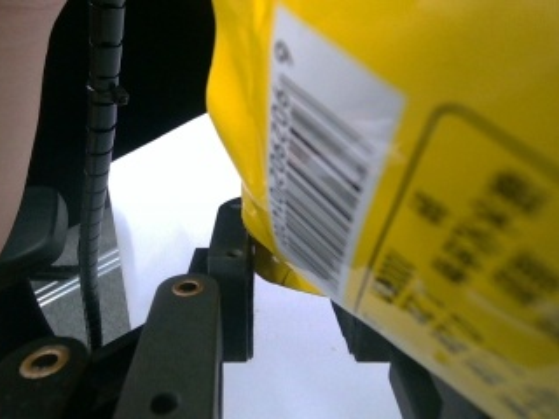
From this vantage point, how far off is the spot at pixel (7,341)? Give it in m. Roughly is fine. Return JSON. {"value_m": 0.30}
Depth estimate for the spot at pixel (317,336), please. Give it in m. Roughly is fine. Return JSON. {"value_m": 0.22}
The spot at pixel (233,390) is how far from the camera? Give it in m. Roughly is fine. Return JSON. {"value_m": 0.21}
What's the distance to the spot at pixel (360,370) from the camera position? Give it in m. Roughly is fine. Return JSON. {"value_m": 0.20}
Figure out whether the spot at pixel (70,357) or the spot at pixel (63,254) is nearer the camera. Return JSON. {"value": "spot at pixel (70,357)"}
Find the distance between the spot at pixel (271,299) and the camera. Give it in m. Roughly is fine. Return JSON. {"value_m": 0.24}
